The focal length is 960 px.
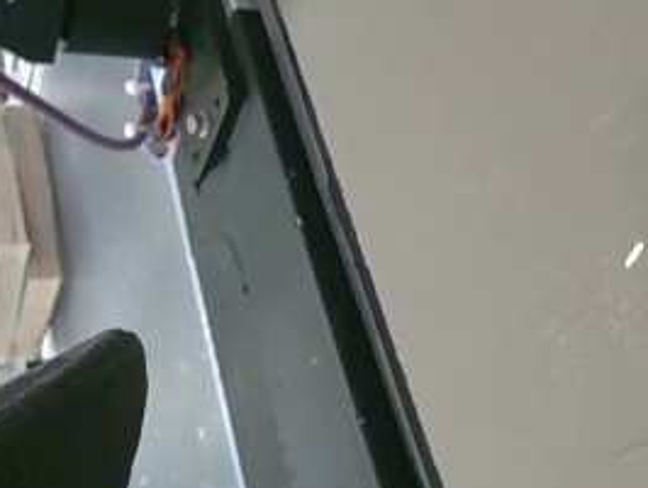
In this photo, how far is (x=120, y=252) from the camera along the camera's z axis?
673 millimetres

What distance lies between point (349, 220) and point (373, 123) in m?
0.041

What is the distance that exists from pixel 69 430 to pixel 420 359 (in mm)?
204

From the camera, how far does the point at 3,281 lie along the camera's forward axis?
0.829 m

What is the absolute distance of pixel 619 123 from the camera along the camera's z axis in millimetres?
225

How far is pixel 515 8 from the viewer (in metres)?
0.262

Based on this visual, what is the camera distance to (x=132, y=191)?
0.636m

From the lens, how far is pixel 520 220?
0.264 metres

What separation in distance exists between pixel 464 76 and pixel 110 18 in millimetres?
256

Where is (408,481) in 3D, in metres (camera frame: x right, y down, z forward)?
(0.030, 0.083, 0.336)

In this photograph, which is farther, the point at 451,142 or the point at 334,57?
the point at 334,57

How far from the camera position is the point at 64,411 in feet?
0.403

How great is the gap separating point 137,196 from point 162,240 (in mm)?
63

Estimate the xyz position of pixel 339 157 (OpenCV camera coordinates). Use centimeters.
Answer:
(0.7, -3.4, 37.1)

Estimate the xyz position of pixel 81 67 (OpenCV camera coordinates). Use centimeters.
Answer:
(-18.8, -14.0, 77.9)

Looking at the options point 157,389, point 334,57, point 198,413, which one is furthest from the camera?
point 157,389

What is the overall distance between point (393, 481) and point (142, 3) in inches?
11.01

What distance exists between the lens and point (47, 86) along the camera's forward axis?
2.963ft

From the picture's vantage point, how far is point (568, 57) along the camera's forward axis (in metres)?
0.241

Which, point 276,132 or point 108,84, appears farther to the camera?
point 108,84

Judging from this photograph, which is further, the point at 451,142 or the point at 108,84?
the point at 108,84

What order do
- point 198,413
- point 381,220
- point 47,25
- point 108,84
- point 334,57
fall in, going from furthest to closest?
point 108,84 > point 198,413 > point 47,25 > point 334,57 > point 381,220

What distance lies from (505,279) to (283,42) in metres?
0.202
